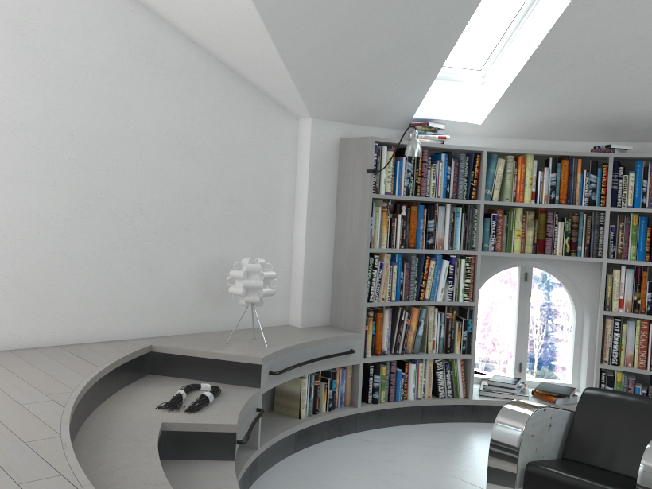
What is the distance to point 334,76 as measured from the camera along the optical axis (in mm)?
4535

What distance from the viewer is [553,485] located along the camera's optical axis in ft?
10.4

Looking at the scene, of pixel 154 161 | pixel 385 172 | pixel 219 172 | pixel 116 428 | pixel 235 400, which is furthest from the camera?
pixel 385 172

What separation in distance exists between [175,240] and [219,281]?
0.44 meters

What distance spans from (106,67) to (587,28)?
303cm

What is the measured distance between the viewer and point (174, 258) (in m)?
4.42

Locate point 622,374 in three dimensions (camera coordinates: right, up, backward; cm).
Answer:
(215, -94, -519)

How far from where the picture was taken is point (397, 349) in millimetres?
5146

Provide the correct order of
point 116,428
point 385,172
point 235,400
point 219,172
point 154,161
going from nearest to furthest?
point 116,428
point 235,400
point 154,161
point 219,172
point 385,172

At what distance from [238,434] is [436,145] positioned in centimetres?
263

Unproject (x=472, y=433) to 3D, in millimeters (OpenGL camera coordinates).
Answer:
(1041, -1342, -5067)

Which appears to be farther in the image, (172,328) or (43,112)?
(172,328)

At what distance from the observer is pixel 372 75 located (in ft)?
15.3

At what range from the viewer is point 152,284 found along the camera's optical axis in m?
4.33

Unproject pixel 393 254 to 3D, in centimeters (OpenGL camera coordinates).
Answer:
(48, -7, -510)

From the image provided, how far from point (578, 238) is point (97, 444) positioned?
3.81 metres

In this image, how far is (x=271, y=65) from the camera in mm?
4325

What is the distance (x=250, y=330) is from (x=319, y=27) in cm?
203

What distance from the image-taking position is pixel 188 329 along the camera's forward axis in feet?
14.8

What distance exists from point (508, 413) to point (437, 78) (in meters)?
2.80

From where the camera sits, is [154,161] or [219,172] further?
[219,172]

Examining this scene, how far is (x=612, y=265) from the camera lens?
215 inches

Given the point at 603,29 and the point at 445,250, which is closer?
the point at 603,29
